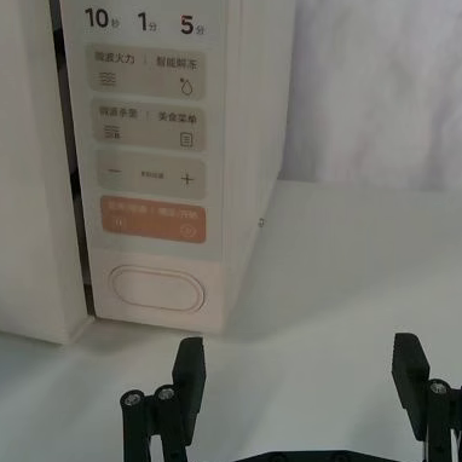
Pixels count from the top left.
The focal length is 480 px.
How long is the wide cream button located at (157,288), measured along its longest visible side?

5.5 cm

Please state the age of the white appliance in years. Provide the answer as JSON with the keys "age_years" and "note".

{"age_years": null, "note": "The age of the appliance cannot be determined from the photo."}

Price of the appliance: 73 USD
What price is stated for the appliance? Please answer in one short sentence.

The stated price is 73 USD.

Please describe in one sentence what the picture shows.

The picture shows the control panel of a white appliance with Chinese labels standing on a pale surface, with two black gripper fingers in the foreground.

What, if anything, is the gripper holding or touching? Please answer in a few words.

Nothing; the gripper is empty.

